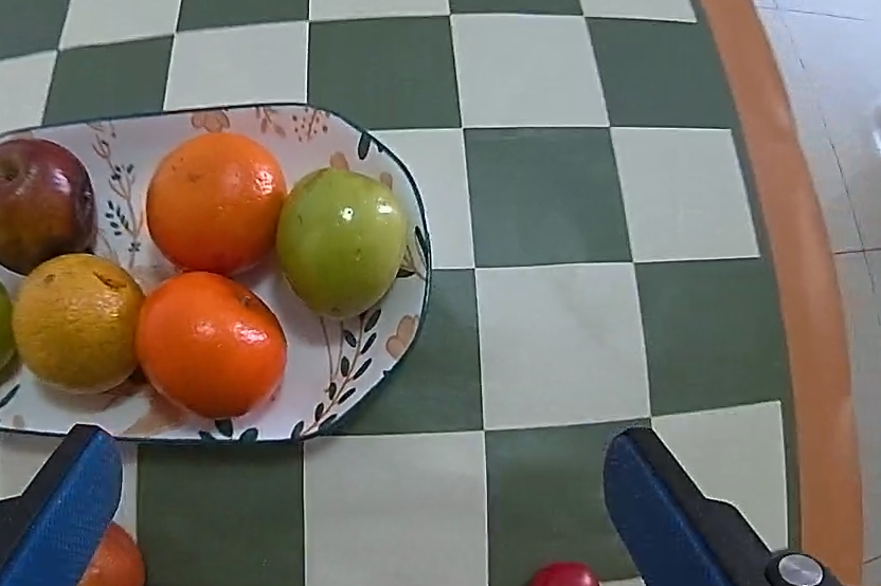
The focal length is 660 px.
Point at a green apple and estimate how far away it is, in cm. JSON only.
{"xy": [343, 224], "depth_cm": 25.7}
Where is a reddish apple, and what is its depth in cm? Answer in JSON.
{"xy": [25, 190], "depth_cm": 26.8}
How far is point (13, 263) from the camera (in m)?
0.278
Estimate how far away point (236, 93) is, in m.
0.349
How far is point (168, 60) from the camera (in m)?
0.360
